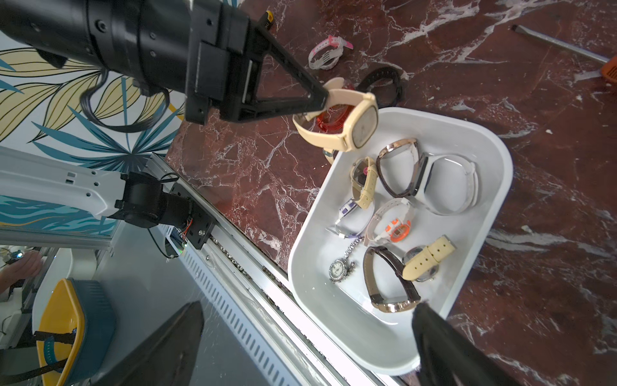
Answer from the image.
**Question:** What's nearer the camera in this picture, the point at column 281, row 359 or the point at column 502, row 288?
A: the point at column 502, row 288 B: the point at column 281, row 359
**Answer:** A

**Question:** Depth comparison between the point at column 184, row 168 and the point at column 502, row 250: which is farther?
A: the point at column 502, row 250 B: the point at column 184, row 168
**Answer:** B

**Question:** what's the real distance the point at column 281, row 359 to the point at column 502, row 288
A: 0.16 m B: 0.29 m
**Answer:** B

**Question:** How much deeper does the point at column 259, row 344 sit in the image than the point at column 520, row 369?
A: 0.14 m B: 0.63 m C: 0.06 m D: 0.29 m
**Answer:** A

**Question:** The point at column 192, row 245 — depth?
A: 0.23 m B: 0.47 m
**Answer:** B

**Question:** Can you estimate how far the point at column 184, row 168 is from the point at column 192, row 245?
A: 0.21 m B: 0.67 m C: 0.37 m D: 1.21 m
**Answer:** A

